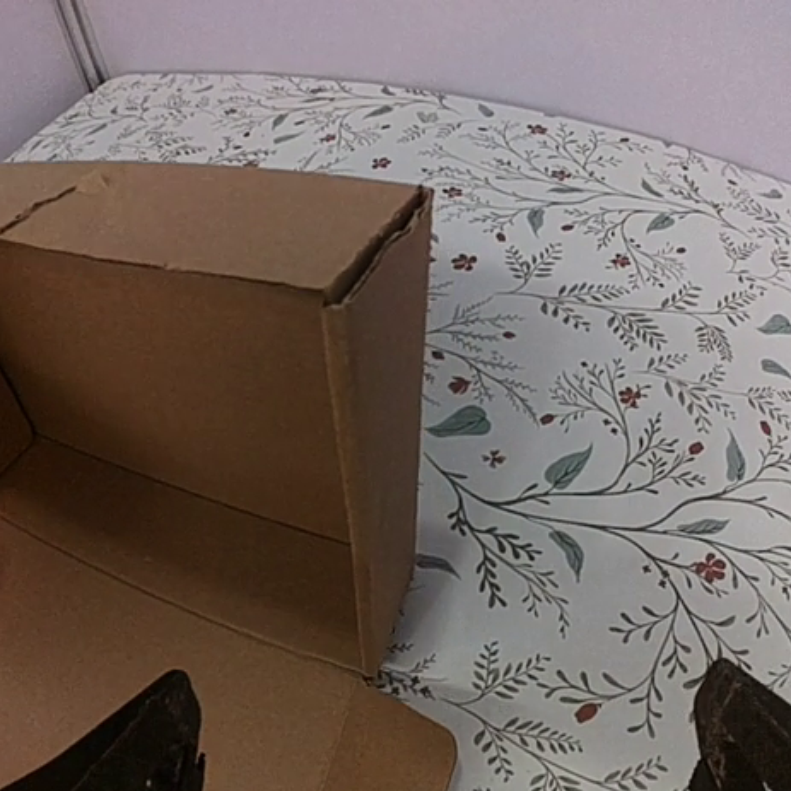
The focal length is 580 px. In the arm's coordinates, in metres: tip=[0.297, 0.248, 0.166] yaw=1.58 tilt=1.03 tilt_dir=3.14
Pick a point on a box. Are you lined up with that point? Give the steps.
Box: pixel (176, 422)
Where the gripper would land, going straight down: (440, 737)
Gap right in the picture ~ -0.119 m
Gap up in the picture ~ 0.127 m
Picture right, in the arm's axes = (cos(yaw), sin(yaw)) = (cos(1.58), sin(1.58)) = (-0.009, 1.000)
Picture up, in the arm's axes = (-sin(yaw), cos(yaw)) = (-1.000, -0.009)
Move = gap right * picture right + gap up * picture up = -0.119 * (-0.009, 1.000) + 0.127 * (-1.000, -0.009) = (-0.126, -0.120) m
Goal = tip + move = (0.297, 0.248) + (-0.126, -0.120) = (0.171, 0.128) m
Distance to move = sqrt((-0.126)**2 + (-0.120)**2) = 0.174 m
Lined up (within 0.02 m)? 0.174 >= 0.02, so no
